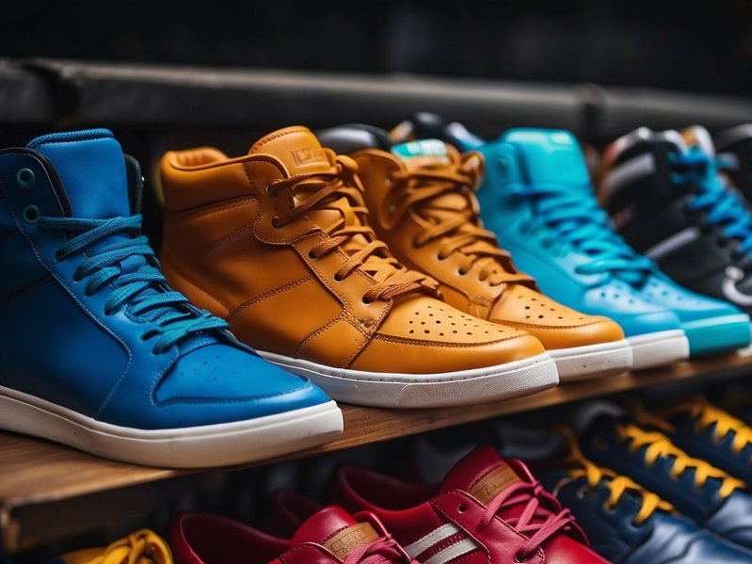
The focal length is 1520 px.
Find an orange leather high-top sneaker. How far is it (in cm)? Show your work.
Pixel: (328, 281)
Edges: (161, 168), (504, 397)
Apparent size = √((504 - 161)² + (397 - 168)²) = 412 px
Actual size ≈ 25.8 cm
Depth = focal length × actual size / apparent size = 1520 × 25.8 / 412 = 95.2 cm
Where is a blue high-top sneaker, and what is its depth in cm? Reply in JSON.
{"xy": [102, 322], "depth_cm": 87.1}
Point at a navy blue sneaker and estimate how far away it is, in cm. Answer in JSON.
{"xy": [715, 498], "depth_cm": 115.4}
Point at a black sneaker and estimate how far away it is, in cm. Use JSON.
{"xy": [720, 242], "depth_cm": 123.2}
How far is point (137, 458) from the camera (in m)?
0.847
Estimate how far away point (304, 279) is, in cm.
95.3
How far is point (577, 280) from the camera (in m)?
1.103
